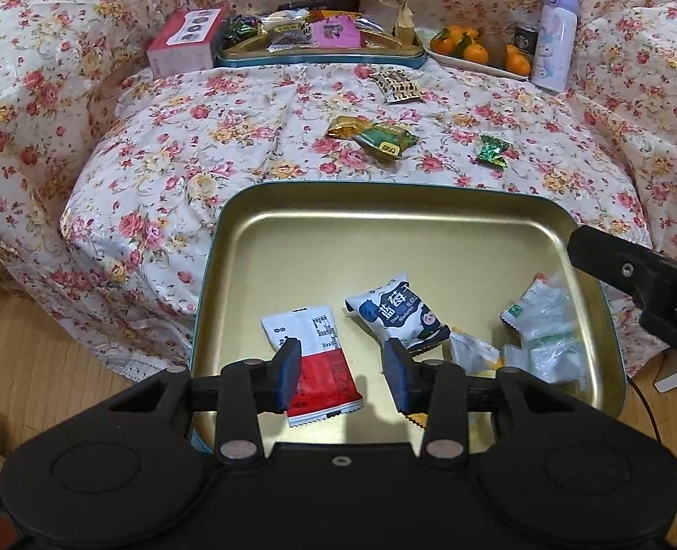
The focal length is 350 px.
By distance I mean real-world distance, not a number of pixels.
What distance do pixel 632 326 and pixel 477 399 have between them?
400 mm

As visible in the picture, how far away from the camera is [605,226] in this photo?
305mm

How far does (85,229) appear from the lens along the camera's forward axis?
0.944 ft

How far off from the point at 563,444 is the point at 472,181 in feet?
1.029

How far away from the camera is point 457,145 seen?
353mm

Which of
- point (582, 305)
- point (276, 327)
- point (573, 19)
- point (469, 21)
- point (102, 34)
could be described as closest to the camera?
point (276, 327)

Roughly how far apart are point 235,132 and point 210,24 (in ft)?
0.757

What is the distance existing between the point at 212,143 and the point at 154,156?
0.227ft

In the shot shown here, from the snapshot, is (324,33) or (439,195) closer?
(439,195)

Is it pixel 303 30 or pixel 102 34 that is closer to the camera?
pixel 102 34

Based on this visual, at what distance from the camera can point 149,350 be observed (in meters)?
0.474

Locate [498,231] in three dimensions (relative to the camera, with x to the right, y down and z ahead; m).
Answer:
(0.144, -0.039, 0.292)

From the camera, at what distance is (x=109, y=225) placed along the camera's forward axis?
0.947 ft

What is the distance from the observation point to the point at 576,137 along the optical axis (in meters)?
0.385

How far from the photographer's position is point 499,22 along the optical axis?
0.467 meters

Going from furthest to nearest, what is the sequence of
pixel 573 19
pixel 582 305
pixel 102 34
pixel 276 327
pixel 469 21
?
pixel 469 21, pixel 573 19, pixel 102 34, pixel 582 305, pixel 276 327

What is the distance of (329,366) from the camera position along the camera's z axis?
8.52 inches

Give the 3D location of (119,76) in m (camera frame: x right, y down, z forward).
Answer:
(-0.332, -0.296, 0.388)

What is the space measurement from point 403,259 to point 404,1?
1.560ft

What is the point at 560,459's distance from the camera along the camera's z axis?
0.050 m

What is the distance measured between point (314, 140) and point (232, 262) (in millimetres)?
166

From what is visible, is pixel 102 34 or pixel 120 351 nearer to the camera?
pixel 102 34

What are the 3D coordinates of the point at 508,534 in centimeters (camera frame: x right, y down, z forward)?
(2.6, 4.0, 3.8)
